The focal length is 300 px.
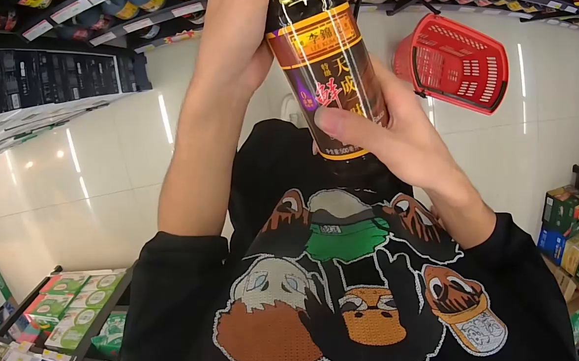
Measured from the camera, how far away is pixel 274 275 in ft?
0.869

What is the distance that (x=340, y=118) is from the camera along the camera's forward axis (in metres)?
0.206

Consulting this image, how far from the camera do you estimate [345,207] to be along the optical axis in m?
0.354

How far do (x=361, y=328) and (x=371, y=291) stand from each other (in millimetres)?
42

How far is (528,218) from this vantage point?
56.41 inches

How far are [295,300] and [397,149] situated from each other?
0.488 feet

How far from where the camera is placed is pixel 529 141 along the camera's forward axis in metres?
1.296

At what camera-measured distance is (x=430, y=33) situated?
0.987 meters

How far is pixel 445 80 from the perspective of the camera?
118.7 cm

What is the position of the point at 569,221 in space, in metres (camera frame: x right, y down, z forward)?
(1.652, 0.250, 1.194)

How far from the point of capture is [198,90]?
212 millimetres

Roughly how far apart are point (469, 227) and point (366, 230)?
4.54 inches

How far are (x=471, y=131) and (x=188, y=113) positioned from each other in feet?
4.648

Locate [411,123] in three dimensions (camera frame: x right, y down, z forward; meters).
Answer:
(0.097, -0.045, 0.223)

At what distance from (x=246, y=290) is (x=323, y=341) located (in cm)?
8.4

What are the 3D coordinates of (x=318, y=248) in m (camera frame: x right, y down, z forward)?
(0.029, 0.068, 0.298)

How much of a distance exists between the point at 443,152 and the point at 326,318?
168mm

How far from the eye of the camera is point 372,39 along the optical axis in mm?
1144
